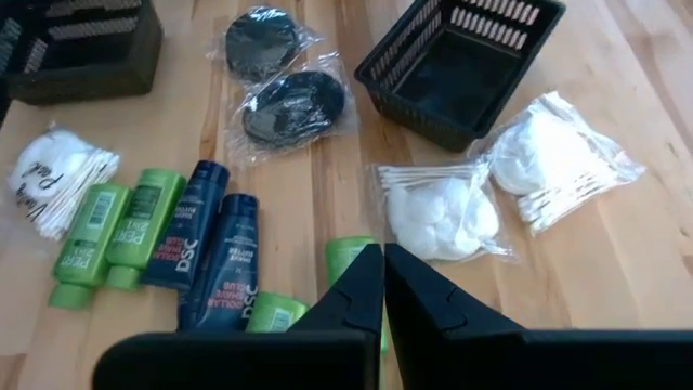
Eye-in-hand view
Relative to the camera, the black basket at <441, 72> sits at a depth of 33 cm.
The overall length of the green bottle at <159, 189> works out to 10 cm.
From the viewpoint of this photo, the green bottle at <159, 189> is 28 cm away.
